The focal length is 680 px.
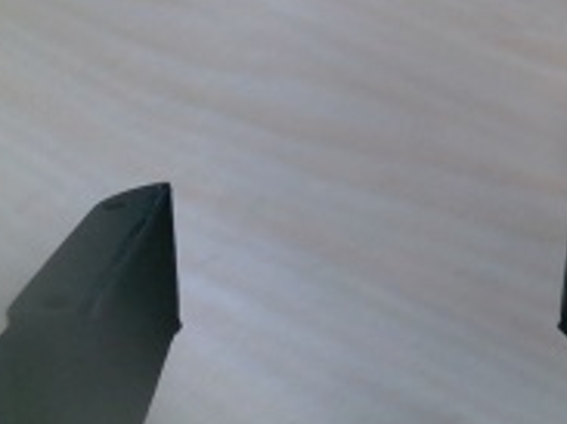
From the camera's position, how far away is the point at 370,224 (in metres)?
0.189

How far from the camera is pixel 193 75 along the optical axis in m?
0.220

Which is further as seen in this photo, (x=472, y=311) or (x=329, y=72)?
(x=329, y=72)

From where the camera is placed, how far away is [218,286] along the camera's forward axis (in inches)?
7.18

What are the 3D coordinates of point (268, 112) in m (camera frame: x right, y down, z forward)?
(-0.005, -0.031, 0.211)

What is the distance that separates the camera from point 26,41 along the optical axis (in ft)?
0.751

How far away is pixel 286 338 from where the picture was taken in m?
0.174

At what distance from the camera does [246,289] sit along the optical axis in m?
0.182

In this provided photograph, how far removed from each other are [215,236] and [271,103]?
50 mm

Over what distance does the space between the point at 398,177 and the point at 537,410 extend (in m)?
0.073

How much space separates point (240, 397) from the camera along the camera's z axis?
0.168 meters

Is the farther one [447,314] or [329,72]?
[329,72]

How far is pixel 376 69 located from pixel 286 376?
0.344 feet

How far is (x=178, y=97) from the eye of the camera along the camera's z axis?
0.215m

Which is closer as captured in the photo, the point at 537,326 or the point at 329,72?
the point at 537,326

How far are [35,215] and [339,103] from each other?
0.316 ft

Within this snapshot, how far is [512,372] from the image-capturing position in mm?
167

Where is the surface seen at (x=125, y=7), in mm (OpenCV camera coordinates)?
(-55, -72, 236)

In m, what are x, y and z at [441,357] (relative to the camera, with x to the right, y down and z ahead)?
(0.040, 0.037, 0.170)

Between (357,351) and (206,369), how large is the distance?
0.126ft
